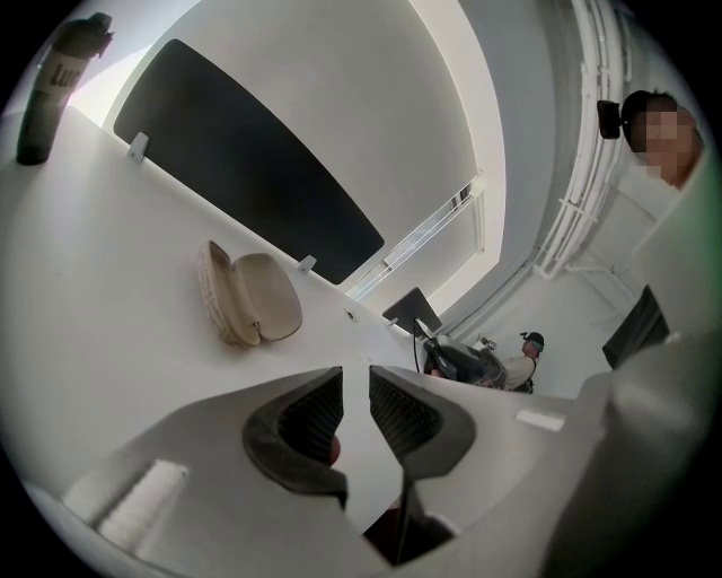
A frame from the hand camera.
Question: Is the camera more than 80 centimetres away from the spot at 323,341? (yes/no)
Answer: No.

Question: The spot at 426,261 and the spot at 434,149: which is further from the camera?
Answer: The spot at 426,261.

Question: depth of the case located at 246,297
Answer: ~23.0 centimetres.

Question: Seen from the camera, which is farther off, the spot at 306,348 or the spot at 297,392?
Answer: The spot at 306,348.

